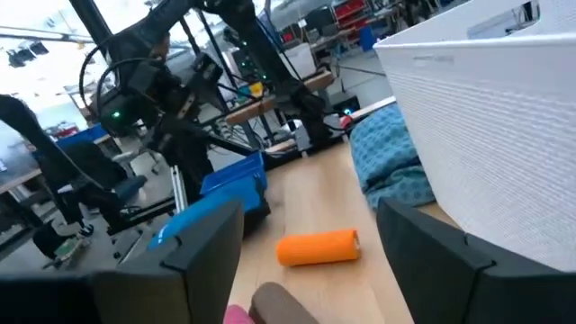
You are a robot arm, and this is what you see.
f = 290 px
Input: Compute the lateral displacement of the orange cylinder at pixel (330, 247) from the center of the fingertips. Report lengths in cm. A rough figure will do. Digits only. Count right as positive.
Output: 4
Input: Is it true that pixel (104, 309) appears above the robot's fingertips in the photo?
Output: no
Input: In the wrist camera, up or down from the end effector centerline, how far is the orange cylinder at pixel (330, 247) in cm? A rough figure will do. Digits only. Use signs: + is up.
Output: -17
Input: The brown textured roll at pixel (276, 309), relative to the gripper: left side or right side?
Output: left
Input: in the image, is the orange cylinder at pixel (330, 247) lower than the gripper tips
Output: yes
